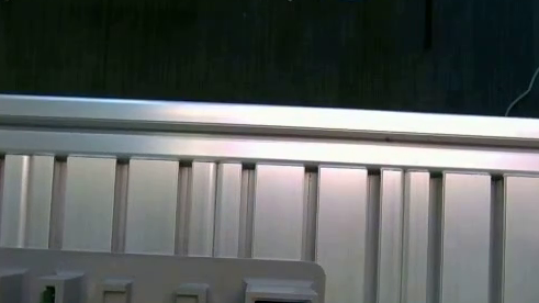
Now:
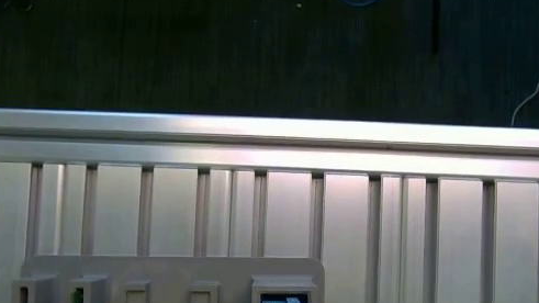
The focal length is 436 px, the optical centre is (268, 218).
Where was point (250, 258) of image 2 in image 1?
[240, 259]
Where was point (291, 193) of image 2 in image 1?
[282, 188]
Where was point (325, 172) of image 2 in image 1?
[319, 165]
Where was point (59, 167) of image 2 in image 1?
[24, 158]
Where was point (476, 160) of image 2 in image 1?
[484, 153]
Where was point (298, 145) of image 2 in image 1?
[289, 135]
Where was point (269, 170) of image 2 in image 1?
[258, 163]
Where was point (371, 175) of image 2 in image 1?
[370, 168]
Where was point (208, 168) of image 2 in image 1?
[190, 160]
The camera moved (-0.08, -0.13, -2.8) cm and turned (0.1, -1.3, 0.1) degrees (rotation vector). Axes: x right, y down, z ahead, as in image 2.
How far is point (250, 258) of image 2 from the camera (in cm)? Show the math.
In image 1: (240, 259)
Lens distortion: small
Corrected for the turn = (240, 259) rotated by (-0.1, 1.3, -0.1) degrees = (250, 260)
Parallax in y = 260 - 258 = 2 px, too small to triangulate
Depth by eye ≈ 29.4 cm
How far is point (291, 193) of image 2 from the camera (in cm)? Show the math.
In image 1: (282, 188)
Lens distortion: small
Corrected for the turn = (282, 188) rotated by (-0.1, 1.3, -0.1) degrees = (292, 189)
Parallax in y = 189 - 193 = -4 px, too small to triangulate
Depth by eye ≈ 30.2 cm
